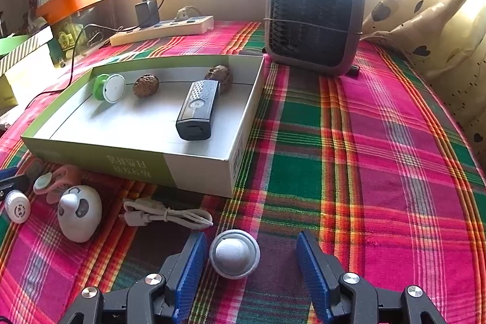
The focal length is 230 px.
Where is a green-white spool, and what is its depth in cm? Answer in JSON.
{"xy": [110, 86], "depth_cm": 20.6}
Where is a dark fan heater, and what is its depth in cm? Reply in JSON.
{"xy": [312, 17], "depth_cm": 19.9}
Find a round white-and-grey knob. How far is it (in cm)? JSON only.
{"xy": [235, 255], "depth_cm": 10.2}
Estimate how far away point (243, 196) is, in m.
0.147
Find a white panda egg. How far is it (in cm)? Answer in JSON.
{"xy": [79, 213], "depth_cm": 11.7}
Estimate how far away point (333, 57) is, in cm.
22.2
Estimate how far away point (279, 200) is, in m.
0.145
